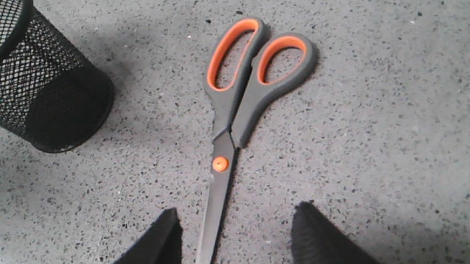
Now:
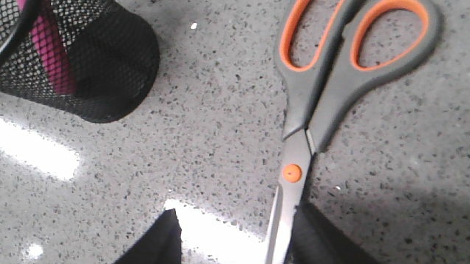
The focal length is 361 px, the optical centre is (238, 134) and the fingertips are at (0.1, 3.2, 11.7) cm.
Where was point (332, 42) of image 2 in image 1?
[245, 70]
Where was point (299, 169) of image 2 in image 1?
[226, 160]
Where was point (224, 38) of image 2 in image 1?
[165, 79]
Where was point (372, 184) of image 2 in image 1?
[281, 165]
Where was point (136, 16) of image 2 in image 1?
[96, 69]
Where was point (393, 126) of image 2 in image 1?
[292, 122]
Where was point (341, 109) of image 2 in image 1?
[254, 112]
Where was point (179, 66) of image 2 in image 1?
[128, 103]
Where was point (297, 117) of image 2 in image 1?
[223, 122]
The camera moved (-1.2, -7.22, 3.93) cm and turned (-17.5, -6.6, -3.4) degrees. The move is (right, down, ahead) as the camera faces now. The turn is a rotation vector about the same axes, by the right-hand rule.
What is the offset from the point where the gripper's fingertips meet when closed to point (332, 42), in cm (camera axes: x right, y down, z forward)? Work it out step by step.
In image 1: (245, 70)
Lens distortion: small
With the camera's turn undone = (245, 70) rotated by (17.5, 6.6, 3.4) degrees = (298, -54)
Disparity in y = -54 - 42 = -96 px
Pixels from centre = -54 - 134 = -188 px
Depth = (focal length · move down - pixels from centre · move ahead) / disparity = (361 · (-7.22) - (-188) · 3.93) / (-96) = (-2606.42 - (-738.84)) / (-96) = -1867.58 / (-96) = 19.5 cm
Right of the camera = (x - centre x) · depth / focal length = (332 - 238) · 19.5 / 361 = 5.1 cm
Down from the camera = (y - centre y) · depth / focal length = (42 - 134) · 19.5 / 361 = -5.0 cm
From the fingertips = (right, down, depth) - fingertips = (5.1, -5.0, 19.5) - (0.1, 3.2, 11.7) = (5.0, -8.2, 7.8) cm
Would closing now pinch that exact spot? no
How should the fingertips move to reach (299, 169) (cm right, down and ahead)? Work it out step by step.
In image 1: (226, 160)
Lens distortion: small
With the camera's turn undone = (226, 160) rotated by (17.5, 6.6, 3.4) degrees = (270, 48)
Disparity in y = 48 - 169 = -121 px
Pixels from centre = 48 - 134 = -86 px
Depth = (focal length · move down - pixels from centre · move ahead) / disparity = (361 · (-7.22) - (-86) · 3.93) / (-121) = (-2606.42 - (-337.98)) / (-121) = -2268.44 / (-121) = 18.7 cm
Right of the camera = (x - centre x) · depth / focal length = (299 - 238) · 18.7 / 361 = 3.2 cm
Down from the camera = (y - centre y) · depth / focal length = (169 - 134) · 18.7 / 361 = 1.8 cm
From the fingertips = (right, down, depth) - fingertips = (3.2, 1.8, 18.7) - (0.1, 3.2, 11.7) = (3.1, -1.4, 7.0) cm
Would closing now pinch that exact spot? no
